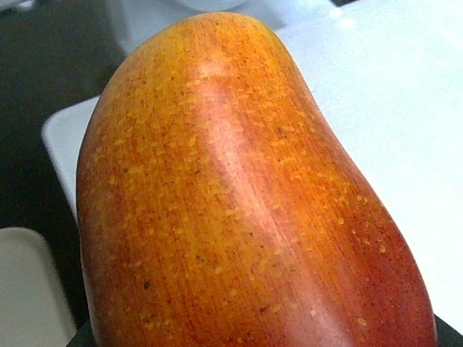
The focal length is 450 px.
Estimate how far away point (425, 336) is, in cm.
7.0
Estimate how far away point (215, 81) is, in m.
0.076
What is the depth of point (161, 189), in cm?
6.9
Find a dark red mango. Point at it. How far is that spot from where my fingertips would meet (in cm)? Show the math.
Where the fingertips would meet: pixel (256, 315), depth ≈ 10.0 cm
Dark red mango: pixel (252, 260), depth ≈ 6.3 cm
Forward = object depth - fingertip depth = 6.3 - 10.0 = -3.7 cm
Right of the fingertips ≈ -0.4 cm
Down from the fingertips ≈ -1.6 cm
Straight-line distance = √(forward² + right² + down²) = √((-3.7)² + (-0.4)² + (-1.6)²) = 4.1 cm
